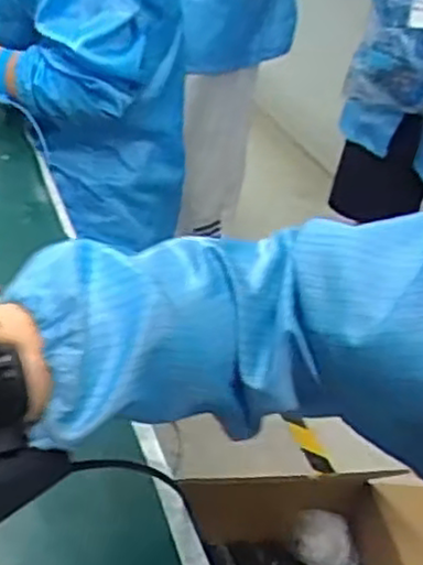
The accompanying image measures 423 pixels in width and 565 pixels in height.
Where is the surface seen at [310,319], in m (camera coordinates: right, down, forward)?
(0.047, 0.019, 0.378)

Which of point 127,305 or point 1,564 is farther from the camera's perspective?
point 1,564

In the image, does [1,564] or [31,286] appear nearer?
[31,286]

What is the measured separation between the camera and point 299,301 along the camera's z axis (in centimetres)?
38.2

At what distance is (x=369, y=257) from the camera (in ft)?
1.23

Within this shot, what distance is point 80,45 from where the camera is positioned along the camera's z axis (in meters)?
0.92

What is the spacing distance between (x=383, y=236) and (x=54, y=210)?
1.706ft

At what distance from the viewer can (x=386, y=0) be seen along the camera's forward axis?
119.0cm

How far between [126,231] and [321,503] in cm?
50.9

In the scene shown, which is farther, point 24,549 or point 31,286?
point 24,549

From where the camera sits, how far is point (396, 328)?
1.111ft

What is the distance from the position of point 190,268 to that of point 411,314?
110mm

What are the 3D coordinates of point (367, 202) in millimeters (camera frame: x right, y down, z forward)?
(288, -145, 1499)

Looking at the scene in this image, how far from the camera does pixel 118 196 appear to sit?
3.670ft

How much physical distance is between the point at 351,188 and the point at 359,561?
2.207 ft

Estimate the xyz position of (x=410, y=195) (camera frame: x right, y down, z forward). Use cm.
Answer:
(36.6, -15.6, 150.0)

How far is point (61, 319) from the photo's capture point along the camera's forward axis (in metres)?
0.34

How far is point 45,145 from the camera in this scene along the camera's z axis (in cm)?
105.3

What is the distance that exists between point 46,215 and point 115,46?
249 mm

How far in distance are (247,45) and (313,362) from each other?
134.0 cm

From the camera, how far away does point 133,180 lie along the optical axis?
112.1cm

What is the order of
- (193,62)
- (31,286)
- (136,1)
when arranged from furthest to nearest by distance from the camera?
1. (193,62)
2. (136,1)
3. (31,286)

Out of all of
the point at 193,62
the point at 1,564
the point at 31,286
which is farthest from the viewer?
the point at 193,62
